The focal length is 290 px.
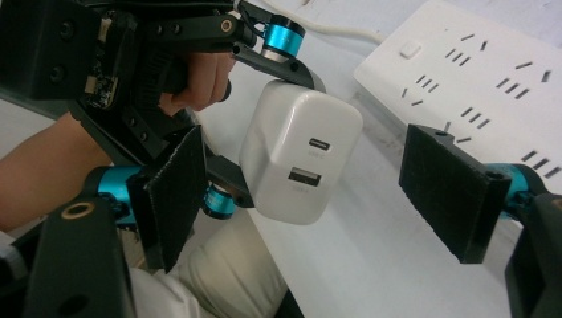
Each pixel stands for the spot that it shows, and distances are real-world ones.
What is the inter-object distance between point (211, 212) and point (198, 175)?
3.9 cm

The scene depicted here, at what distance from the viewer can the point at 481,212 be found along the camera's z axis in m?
0.07

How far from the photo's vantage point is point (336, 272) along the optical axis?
22.2 centimetres

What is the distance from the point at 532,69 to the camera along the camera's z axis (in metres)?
0.17

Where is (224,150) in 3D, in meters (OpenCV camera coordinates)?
(-0.071, -0.010, 0.368)

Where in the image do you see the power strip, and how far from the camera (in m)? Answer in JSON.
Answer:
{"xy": [477, 65], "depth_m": 0.185}

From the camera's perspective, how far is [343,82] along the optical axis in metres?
0.29

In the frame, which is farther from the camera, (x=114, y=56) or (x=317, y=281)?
(x=317, y=281)

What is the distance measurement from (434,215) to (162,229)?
3.28 inches

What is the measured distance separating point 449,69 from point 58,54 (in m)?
0.23

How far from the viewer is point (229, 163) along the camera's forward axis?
0.482 ft

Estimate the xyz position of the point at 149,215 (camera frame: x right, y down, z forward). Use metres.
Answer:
(-0.034, 0.015, 0.074)

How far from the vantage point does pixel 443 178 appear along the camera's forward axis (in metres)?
0.09

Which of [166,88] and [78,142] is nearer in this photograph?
[166,88]

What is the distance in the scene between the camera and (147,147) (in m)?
0.14

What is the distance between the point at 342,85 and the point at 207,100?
0.485ft

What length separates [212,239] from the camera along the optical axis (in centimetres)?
51.0

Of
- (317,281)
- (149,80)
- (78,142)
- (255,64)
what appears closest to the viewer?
(255,64)
